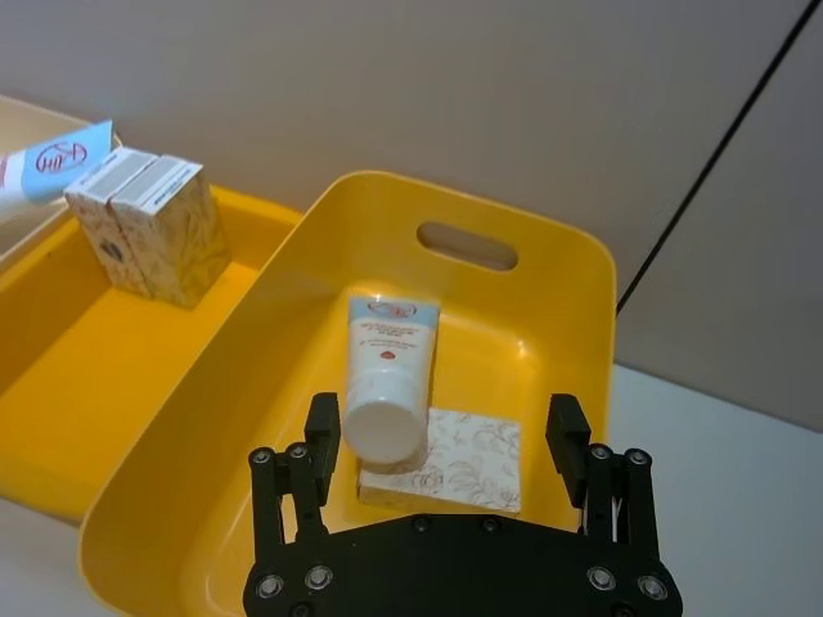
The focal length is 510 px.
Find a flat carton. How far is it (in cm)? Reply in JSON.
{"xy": [450, 460], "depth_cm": 31.9}
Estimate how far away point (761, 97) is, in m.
0.258
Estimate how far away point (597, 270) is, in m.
0.347
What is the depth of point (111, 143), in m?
0.412
